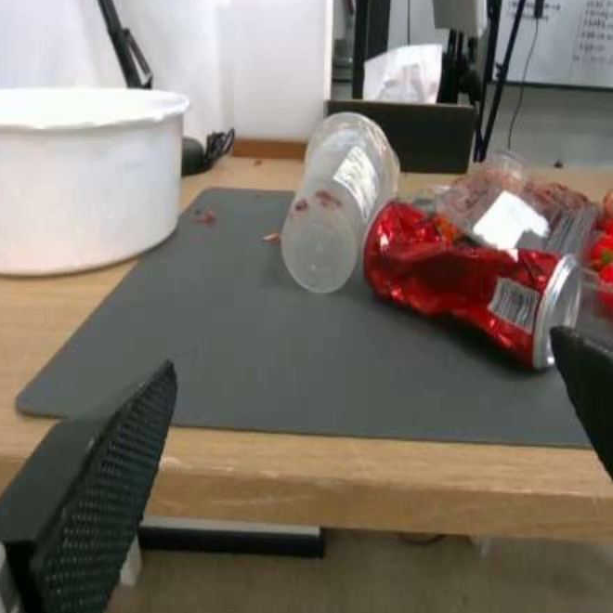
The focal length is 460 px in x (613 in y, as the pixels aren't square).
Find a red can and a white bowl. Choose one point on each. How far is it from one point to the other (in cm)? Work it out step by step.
Red can: at (423, 267), depth ≈ 30.1 cm
White bowl: at (45, 181), depth ≈ 31.9 cm
Offset in the image plane ≈ 26.7 cm
Depth offset = 31.9 - 30.1 = 1.8 cm
Distance = √(offset in the image plane² + depth offset²) = √(26.7² + 1.8²) = 26.8 cm
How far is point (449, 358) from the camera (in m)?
0.28
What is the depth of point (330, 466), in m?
0.21
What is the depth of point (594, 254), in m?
0.38
